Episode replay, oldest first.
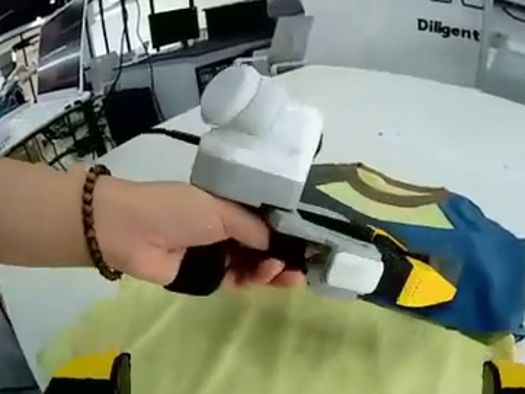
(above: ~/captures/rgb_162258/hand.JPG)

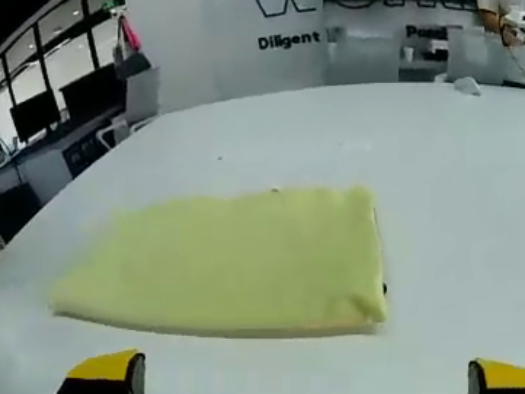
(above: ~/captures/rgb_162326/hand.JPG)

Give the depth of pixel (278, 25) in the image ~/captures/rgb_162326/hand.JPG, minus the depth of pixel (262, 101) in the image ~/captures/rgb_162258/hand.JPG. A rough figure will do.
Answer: 224 centimeters
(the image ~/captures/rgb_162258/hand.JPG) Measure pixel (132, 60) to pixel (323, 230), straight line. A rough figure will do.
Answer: 305 centimeters
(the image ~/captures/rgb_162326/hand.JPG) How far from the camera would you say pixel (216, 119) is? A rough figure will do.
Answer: 88 centimeters
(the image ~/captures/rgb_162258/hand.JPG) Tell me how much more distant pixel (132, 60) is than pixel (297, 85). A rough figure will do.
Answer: 172 centimeters
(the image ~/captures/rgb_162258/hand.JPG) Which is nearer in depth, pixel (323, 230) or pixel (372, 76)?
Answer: pixel (323, 230)
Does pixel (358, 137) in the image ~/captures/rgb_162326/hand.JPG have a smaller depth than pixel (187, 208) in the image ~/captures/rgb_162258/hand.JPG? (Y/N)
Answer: N
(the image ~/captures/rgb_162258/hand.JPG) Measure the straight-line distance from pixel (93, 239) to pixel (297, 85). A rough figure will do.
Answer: 81 centimeters
